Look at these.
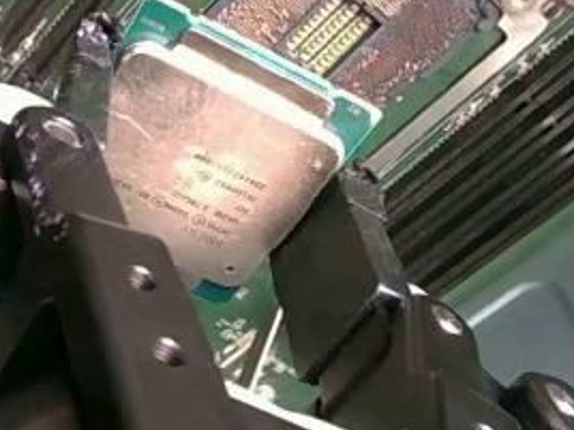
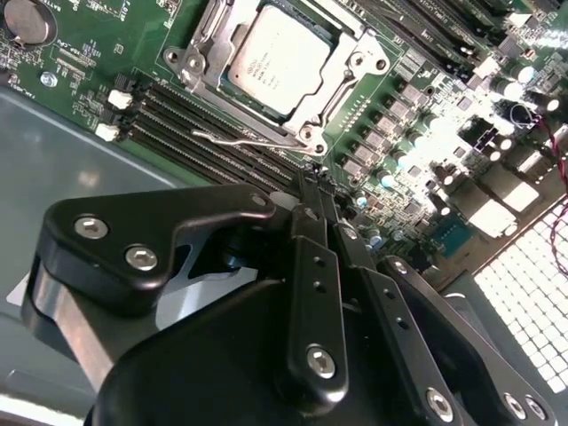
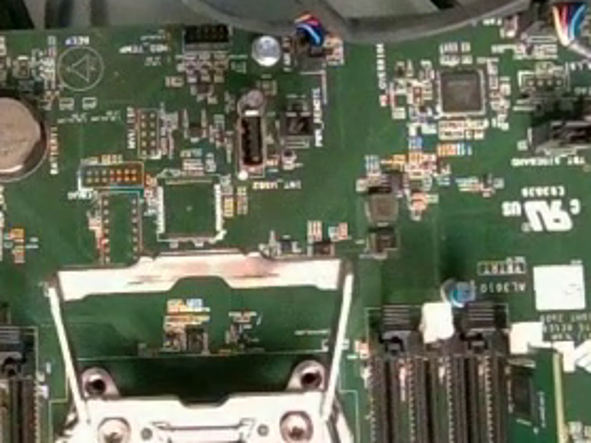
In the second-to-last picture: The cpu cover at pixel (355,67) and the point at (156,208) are 0.137 metres apart.
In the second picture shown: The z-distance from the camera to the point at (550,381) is 0.152 metres.
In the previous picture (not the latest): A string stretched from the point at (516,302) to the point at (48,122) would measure 0.270 metres.
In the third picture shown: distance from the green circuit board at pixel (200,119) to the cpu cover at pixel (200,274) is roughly 0.042 metres
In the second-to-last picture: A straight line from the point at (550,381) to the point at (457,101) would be 0.144 metres long.
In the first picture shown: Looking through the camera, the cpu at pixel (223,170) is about 0.143 metres away.
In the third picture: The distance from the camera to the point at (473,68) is 0.235 metres.
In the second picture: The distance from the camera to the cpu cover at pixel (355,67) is 0.181 metres.
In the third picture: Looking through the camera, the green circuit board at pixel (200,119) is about 0.225 metres away.
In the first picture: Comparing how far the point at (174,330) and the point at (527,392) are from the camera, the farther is the point at (527,392).
